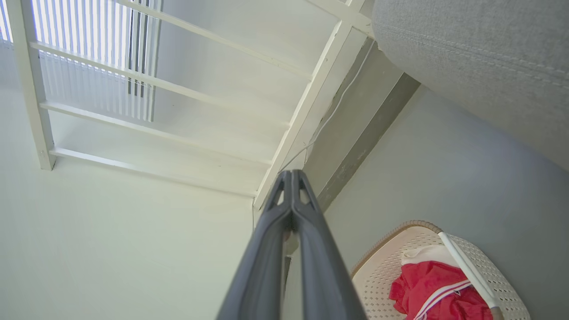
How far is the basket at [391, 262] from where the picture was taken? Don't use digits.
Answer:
Forty-five centimetres
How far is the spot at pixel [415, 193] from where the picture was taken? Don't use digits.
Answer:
Fifty-three centimetres
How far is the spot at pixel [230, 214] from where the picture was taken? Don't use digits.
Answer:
Ninety-eight centimetres
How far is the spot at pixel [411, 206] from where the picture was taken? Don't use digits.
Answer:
Fifty-three centimetres
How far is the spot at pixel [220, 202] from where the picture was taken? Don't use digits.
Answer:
Ninety-seven centimetres
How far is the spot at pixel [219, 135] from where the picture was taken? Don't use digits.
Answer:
One hundred two centimetres
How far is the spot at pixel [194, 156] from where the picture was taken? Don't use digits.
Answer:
Ninety-six centimetres
